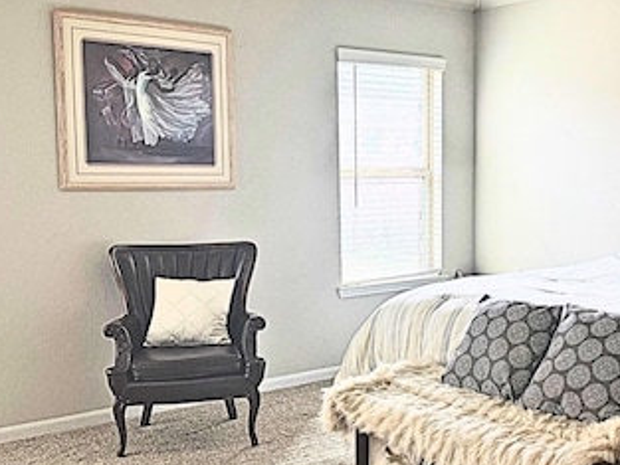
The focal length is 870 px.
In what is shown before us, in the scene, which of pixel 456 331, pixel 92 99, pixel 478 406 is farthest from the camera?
pixel 92 99

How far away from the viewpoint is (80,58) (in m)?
4.47

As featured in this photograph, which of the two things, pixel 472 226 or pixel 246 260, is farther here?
pixel 472 226

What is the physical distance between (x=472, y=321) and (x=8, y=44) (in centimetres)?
261

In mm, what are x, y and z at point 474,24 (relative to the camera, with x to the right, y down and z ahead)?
(1155, -1455, 6044)

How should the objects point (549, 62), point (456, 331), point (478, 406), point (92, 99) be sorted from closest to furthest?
point (478, 406) < point (456, 331) < point (92, 99) < point (549, 62)

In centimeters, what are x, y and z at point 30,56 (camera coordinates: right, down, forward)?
(-133, -85, 435)

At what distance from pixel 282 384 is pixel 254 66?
187 cm

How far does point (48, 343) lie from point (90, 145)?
102 centimetres

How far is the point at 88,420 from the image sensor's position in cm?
458

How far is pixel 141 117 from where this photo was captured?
4.70m

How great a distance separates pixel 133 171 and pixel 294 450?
5.59 feet

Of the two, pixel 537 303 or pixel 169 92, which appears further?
pixel 169 92

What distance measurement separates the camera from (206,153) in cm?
490

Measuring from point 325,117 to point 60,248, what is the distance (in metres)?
1.77

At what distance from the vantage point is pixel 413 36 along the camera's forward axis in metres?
5.71

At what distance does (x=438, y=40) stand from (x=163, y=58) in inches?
80.0

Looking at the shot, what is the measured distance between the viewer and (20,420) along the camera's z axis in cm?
440

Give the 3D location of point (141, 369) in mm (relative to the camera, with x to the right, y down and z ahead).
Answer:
(-752, 618, 3996)

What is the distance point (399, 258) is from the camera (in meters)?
5.81

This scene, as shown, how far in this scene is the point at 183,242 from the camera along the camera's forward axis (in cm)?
488

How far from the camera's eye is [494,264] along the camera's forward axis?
19.9 feet
